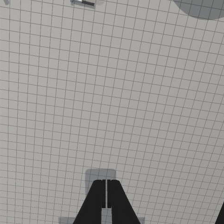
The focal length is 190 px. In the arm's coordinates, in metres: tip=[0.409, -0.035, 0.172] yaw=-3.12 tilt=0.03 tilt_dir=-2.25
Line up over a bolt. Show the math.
Bolt: pixel (83, 2)
Going straight down, the gripper lands at: (104, 118)
Gap right in the picture ~ -0.018 m
Gap up in the picture ~ 0.121 m
Picture right, in the arm's axes = (cos(yaw), sin(yaw)) = (cos(-3.12), sin(-3.12)) = (-1.000, -0.022)
Picture up, in the arm's axes = (-sin(yaw), cos(yaw)) = (0.022, -1.000)
Move = gap right * picture right + gap up * picture up = -0.018 * (-1.000, -0.022) + 0.121 * (0.022, -1.000) = (0.021, -0.121) m
Target = tip + move = (0.409, -0.035) + (0.021, -0.121) = (0.430, -0.156) m
Length of the move = sqrt(0.021**2 + (-0.121)**2) = 0.123 m
Lined up to begin with (within 0.02 m)? 0.123 >= 0.02, so no
